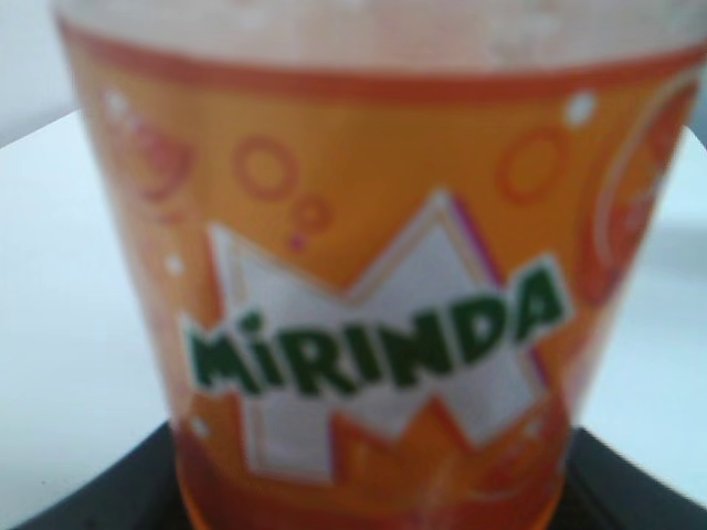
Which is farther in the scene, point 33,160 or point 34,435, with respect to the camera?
point 33,160

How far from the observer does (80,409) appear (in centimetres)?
23.4

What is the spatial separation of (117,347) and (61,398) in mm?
33

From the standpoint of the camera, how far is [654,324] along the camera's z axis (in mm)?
272

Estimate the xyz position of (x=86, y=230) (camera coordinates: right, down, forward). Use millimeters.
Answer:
(-168, -11, 344)

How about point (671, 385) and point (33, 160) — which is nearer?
point (671, 385)

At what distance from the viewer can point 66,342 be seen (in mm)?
266

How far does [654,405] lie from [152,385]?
0.711ft

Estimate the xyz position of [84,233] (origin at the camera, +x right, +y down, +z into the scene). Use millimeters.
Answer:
(-167, -8, 340)

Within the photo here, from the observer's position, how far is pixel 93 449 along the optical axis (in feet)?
0.71

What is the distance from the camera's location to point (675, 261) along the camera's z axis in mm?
313

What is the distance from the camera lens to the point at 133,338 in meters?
0.27

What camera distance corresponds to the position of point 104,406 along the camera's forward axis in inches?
9.23

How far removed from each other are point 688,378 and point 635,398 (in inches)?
1.16

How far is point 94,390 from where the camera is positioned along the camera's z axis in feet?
0.80

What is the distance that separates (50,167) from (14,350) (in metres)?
0.20

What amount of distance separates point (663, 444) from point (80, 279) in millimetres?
294

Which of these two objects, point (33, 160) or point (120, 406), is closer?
point (120, 406)

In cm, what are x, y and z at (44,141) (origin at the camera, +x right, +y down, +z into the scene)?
(-24.9, -8.5, 44.3)

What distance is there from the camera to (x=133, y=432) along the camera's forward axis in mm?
224

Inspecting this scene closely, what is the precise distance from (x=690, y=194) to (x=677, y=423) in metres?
0.20
